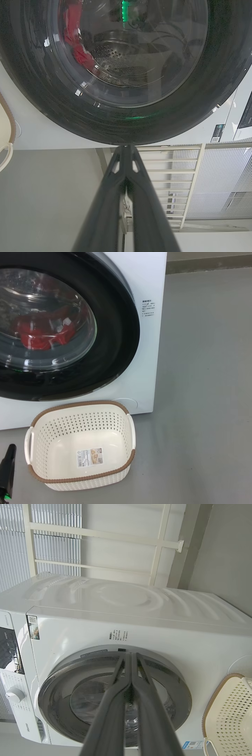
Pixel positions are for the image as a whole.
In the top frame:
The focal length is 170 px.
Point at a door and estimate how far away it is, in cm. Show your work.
Pixel: (34, 87)
Edges: (7, 72), (246, 72)
Apparent size = 246 - 7 = 239 px
Real size ≈ 48.5 cm
Depth = focal length × real size / apparent size = 170 × 48.5 / 239 = 34.5 cm
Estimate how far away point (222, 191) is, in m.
2.27
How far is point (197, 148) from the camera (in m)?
1.66
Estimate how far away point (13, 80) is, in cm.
36.0
